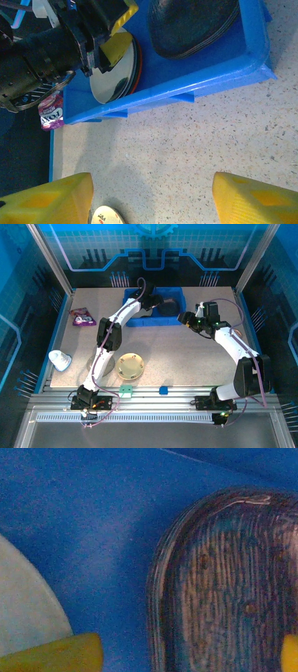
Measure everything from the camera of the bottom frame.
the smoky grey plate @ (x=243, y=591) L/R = right
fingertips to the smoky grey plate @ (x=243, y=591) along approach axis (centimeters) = 6.8
